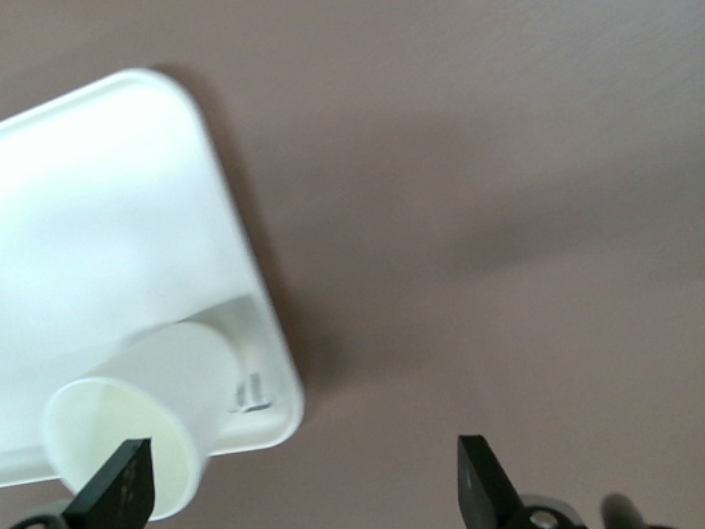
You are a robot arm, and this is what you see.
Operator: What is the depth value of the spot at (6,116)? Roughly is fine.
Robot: Roughly 28 centimeters
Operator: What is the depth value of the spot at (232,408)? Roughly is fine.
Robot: Roughly 30 centimeters
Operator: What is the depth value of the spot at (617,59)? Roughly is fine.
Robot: Roughly 22 centimeters
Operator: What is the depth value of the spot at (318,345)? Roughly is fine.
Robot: Roughly 29 centimeters
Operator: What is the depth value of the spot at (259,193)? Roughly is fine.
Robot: Roughly 27 centimeters
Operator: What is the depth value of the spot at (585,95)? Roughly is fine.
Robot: Roughly 23 centimeters
